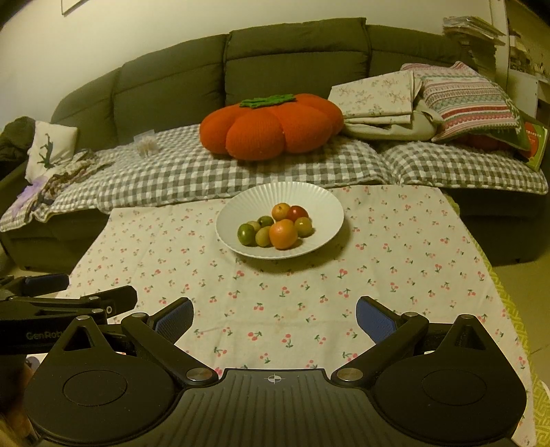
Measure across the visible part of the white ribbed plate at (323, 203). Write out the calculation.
True span ≈ 21.0 cm
Edges: (215, 220), (343, 220)
Apparent span = 343 − 215 = 128 px
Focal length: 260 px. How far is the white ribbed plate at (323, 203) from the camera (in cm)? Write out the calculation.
Depth = focal length × true span ÷ apparent span = 260 × 21.0 ÷ 128 = 42.7 cm
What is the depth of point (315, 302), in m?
0.322
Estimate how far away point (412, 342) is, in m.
0.070
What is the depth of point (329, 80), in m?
0.821
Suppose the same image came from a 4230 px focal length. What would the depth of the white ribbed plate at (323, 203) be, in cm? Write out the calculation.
Depth = focal length × true span ÷ apparent span = 4230 × 21.0 ÷ 128 = 694.0 cm
